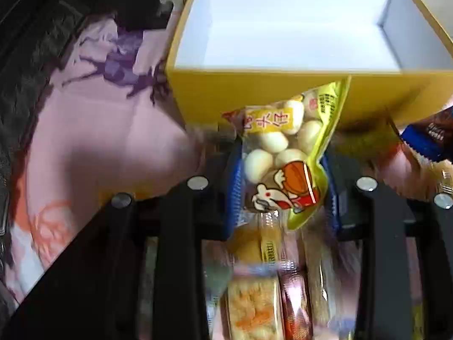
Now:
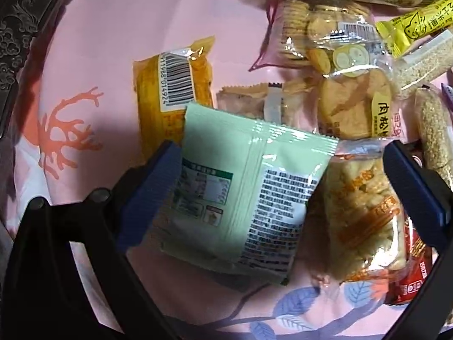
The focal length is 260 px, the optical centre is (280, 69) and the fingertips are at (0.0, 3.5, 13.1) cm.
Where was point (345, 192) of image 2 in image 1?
[239, 300]
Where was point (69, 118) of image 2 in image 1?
[54, 220]
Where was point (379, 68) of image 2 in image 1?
[269, 225]
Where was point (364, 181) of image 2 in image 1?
[253, 295]
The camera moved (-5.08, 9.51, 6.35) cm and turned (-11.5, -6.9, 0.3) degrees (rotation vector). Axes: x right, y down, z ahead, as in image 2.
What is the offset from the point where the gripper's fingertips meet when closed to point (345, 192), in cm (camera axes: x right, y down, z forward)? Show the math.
In image 1: (239, 300)
Lens distortion: too large to triangulate
Depth by eye ~ 13.6 cm
Right of the camera ~ 3.8 cm
Down from the camera ~ 7.2 cm
From the fingertips = (right, down, depth) - fingertips = (3.8, 7.2, 13.6) - (0.0, 3.5, 13.1) = (3.8, 3.7, 0.5) cm
Between the fingers? no
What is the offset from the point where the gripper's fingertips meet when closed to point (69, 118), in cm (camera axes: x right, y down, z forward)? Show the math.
In image 1: (54, 220)
Lens distortion: too large to triangulate
Depth by eye ~ 18.0 cm
Right of the camera ~ -19.6 cm
Down from the camera ~ 4.6 cm
From the fingertips = (right, down, depth) - fingertips = (-19.6, 4.6, 18.0) - (0.0, 3.5, 13.1) = (-19.6, 1.1, 4.9) cm
Between the fingers? no
